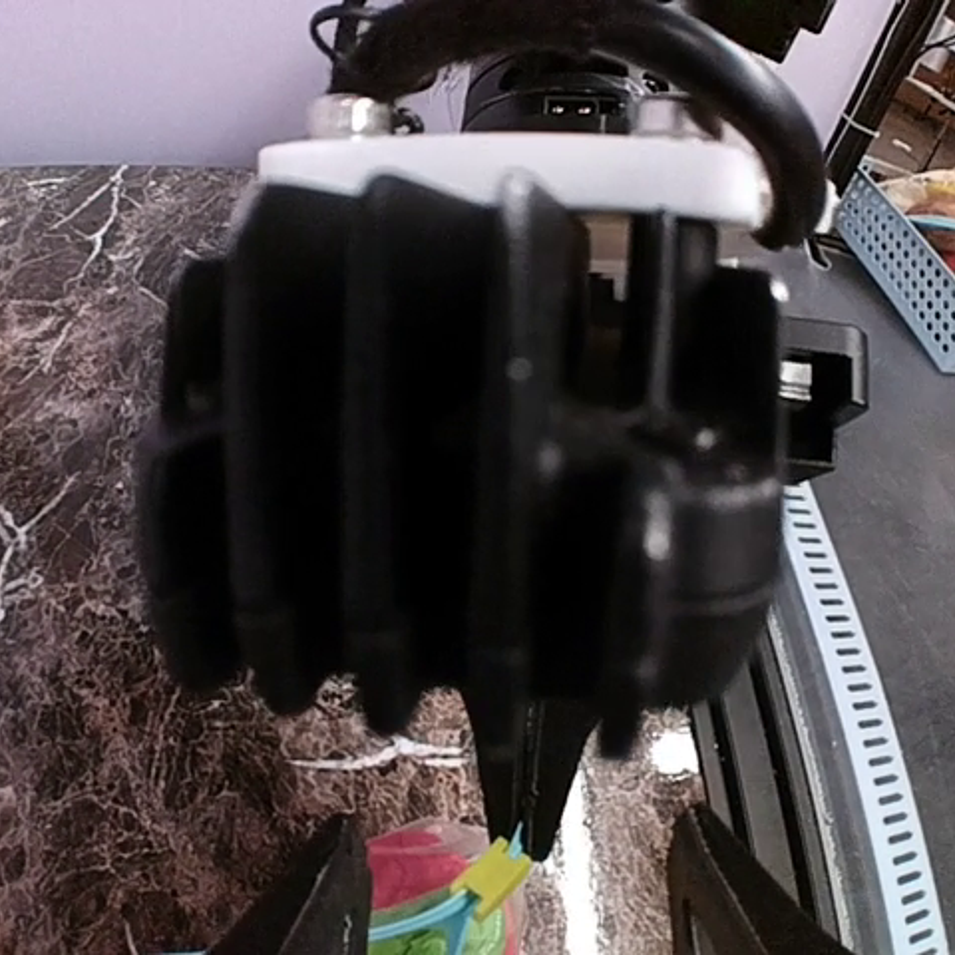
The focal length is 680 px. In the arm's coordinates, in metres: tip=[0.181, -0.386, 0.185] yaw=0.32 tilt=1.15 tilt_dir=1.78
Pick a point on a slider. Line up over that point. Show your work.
Slider: at (498, 876)
Going straight down, the gripper lands at: (485, 868)
Error right in the picture ≈ 0.003 m
Error up in the picture ≈ -0.002 m
Picture right, in the arm's axes = (cos(yaw), sin(yaw)) = (cos(0.32), sin(0.32)) = (0.949, 0.315)
Picture up, in the arm's axes = (-sin(yaw), cos(yaw)) = (-0.315, 0.949)
Move = error right × picture right + error up × picture up = 0.003 × (0.949, 0.315) + (-0.002) × (-0.315, 0.949) = (0.003, -0.001) m
Goal = tip + move = (0.181, -0.386) + (0.003, -0.001) = (0.184, -0.387) m
Length of the move = √(0.003² + (-0.001)²) = 0.003 m
Already lined up (within 0.02 m)? 0.003 < 0.02, so yes
